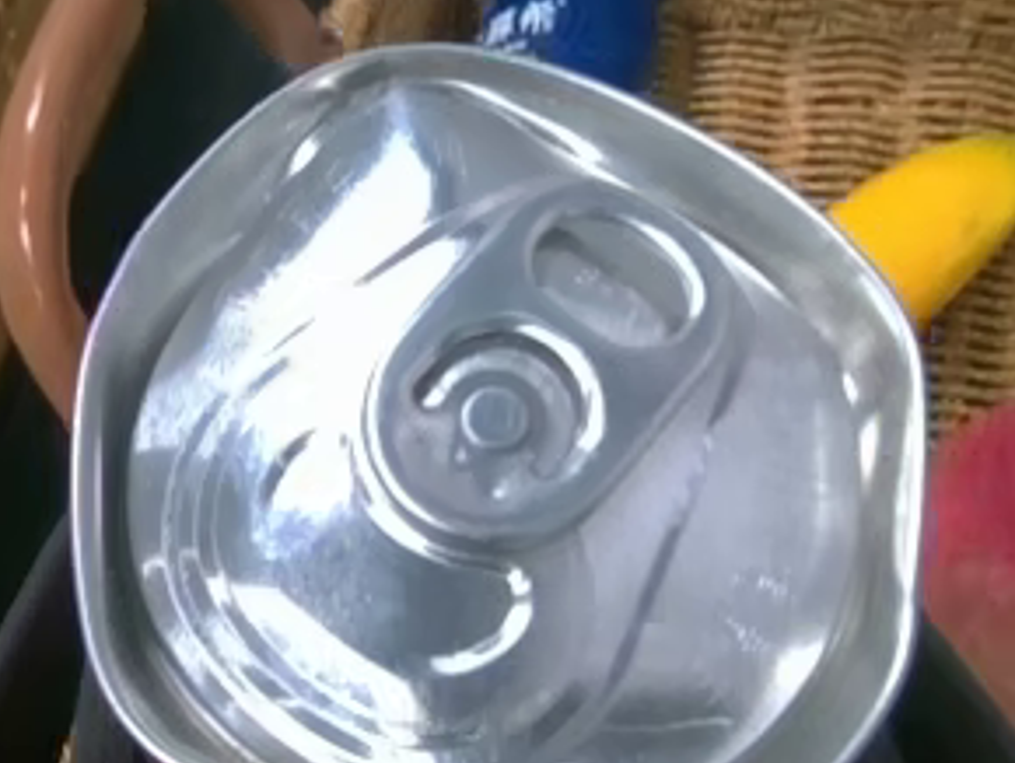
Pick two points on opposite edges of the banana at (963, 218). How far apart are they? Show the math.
Actual size: about 2.9 cm
Opposite edges: (913, 156), (992, 253)
Size in the image = sqrt((992 - 913)^2 + (253 - 156)^2) = 125 px
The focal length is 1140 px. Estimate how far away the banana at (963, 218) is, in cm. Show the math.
Distance from the camera = focal length * actual size / size in the image = 1140 * 2.9 / 125 = 26.4 cm
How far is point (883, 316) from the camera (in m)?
0.092
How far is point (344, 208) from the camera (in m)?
0.097
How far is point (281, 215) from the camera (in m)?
0.098
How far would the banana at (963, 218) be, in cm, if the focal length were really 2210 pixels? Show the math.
Distance from the camera = focal length * actual size / size in the image = 2210 * 2.9 / 125 = 51.3 cm
